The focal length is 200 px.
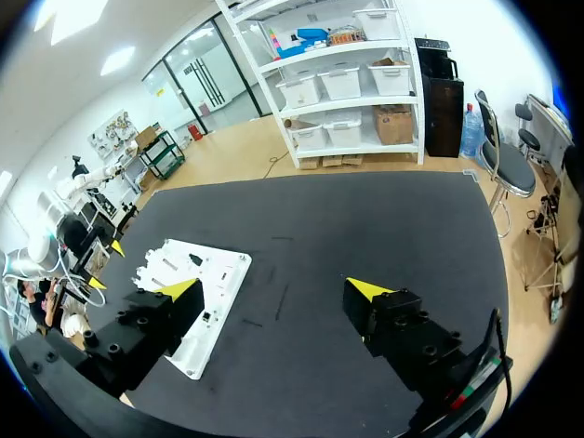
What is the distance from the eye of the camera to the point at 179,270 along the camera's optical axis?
1.252 feet

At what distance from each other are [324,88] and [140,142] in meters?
2.850

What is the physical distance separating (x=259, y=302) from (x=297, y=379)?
0.138m

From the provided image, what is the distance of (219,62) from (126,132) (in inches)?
86.44

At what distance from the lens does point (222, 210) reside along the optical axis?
48.3 centimetres

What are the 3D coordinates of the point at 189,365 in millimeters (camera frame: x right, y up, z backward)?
(-164, -244, -224)

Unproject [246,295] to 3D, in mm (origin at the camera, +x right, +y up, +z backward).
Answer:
(-74, -128, -305)

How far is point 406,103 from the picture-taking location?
1.000 m

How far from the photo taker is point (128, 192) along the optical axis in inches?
105.43

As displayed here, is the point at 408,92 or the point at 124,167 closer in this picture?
the point at 408,92

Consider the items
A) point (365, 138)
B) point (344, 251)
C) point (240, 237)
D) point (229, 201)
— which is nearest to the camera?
point (344, 251)

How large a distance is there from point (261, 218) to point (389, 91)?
124.9cm

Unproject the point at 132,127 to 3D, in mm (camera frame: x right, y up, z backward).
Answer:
(-3053, 1754, -2550)

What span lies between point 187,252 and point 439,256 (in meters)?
0.508

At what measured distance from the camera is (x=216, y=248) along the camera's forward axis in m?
0.396

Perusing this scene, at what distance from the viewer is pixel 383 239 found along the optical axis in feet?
0.952

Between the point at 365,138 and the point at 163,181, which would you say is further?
the point at 163,181

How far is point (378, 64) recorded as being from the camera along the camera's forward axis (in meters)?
0.929

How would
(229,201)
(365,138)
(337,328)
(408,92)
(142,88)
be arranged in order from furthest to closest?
(142,88) → (365,138) → (408,92) → (229,201) → (337,328)

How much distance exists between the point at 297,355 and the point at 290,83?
1.475 m

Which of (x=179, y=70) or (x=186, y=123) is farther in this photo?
(x=186, y=123)

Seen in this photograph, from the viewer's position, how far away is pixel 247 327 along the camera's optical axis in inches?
10.44

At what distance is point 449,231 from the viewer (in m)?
0.248
